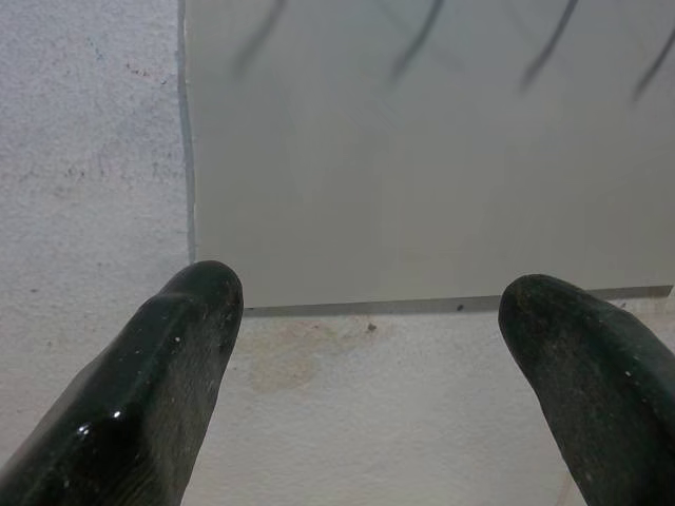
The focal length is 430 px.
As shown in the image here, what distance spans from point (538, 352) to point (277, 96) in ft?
0.45

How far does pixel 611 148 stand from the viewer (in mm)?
216

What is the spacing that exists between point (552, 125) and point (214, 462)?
0.26 metres

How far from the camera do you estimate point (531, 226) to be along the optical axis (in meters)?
0.23

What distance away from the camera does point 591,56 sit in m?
0.19

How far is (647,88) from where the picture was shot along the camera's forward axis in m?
0.21

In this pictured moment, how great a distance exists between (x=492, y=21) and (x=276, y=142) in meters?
0.10

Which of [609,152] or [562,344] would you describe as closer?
[562,344]

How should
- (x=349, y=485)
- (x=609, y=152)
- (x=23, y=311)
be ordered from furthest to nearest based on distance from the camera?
(x=349, y=485) > (x=609, y=152) > (x=23, y=311)

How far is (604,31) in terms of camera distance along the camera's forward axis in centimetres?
19.0

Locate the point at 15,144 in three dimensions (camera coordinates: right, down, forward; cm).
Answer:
(-12.5, -4.1, 16.4)

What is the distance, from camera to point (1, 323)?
19.1 centimetres

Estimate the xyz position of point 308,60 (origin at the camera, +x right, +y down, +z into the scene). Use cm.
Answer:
(-1.3, -7.6, 17.2)

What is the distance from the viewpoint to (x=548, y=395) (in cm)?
8.3

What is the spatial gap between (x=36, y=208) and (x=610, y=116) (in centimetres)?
26.3

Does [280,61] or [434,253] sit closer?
[280,61]

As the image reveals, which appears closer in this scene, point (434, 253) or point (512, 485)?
point (434, 253)

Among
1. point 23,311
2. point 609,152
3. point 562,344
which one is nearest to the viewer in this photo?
point 562,344

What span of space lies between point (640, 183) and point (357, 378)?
18.9 cm

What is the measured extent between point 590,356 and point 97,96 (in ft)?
0.59

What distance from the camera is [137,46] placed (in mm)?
159

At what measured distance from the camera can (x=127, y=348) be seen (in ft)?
0.21

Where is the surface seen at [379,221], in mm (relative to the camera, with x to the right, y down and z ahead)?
(18, -14, 208)
